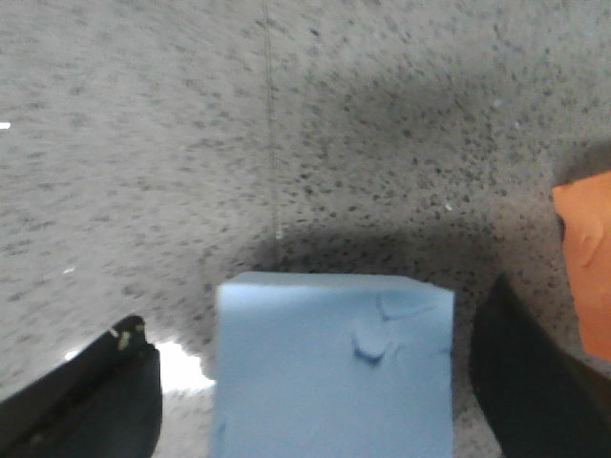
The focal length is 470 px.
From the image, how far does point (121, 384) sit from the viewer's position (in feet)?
0.318

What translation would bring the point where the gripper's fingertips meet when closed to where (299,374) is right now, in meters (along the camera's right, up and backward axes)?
(-0.004, -0.007, -0.002)

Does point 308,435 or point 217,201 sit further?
point 217,201

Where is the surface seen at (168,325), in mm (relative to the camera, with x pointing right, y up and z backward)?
(-50, -40, -177)

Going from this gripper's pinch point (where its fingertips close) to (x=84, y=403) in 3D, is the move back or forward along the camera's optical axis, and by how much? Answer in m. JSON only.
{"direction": "back", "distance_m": 0.033}

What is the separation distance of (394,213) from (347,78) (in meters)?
0.056

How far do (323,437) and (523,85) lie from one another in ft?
0.488

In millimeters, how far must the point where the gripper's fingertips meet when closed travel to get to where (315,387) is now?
11

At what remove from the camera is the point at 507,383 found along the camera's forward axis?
0.097m

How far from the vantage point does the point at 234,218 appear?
0.180 meters

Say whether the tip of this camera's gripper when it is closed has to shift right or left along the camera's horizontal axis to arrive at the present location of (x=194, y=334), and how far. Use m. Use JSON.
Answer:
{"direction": "left", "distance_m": 0.043}

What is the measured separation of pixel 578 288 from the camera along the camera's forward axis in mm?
173

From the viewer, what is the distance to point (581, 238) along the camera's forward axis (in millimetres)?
166

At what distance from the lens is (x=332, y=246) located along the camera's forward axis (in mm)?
179

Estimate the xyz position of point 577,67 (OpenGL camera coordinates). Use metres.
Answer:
(0.107, 0.059, -0.184)

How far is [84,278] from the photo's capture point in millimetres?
179

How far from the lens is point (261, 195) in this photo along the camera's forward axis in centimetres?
18.1

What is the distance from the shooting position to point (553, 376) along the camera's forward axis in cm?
8.2

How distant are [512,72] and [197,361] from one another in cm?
16.3

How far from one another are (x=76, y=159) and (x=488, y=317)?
156 mm

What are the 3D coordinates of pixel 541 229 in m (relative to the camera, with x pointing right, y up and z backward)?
(0.090, -0.004, -0.179)

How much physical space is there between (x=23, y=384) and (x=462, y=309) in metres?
0.165

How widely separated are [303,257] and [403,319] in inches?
2.57

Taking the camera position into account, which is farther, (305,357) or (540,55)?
(540,55)
